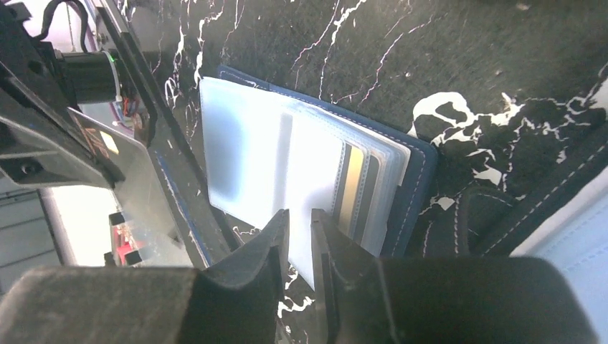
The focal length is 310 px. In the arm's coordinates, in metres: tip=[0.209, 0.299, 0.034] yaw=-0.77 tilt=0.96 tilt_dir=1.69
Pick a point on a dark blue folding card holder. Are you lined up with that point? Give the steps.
Dark blue folding card holder: at (421, 175)
Going straight down, the gripper lands at: (335, 200)
Offset right in the picture: about 0.049 m
Offset up in the picture: about 0.028 m
Picture right, in the arm's axes = (cos(yaw), sin(yaw)) = (cos(-0.77), sin(-0.77)) = (0.718, -0.696)
Picture up, in the arm's axes = (-sin(yaw), cos(yaw)) = (0.696, 0.718)
Move = offset right * picture right + offset up * picture up = 0.049 * (0.718, -0.696) + 0.028 * (0.696, 0.718) = (0.055, -0.014) m
Target = tip + move = (0.209, 0.299) + (0.055, -0.014) = (0.264, 0.285) m
Distance to move = sqrt(0.055^2 + (-0.014)^2) = 0.057 m
Lined up (within 0.02 m)? 0.057 >= 0.02, so no
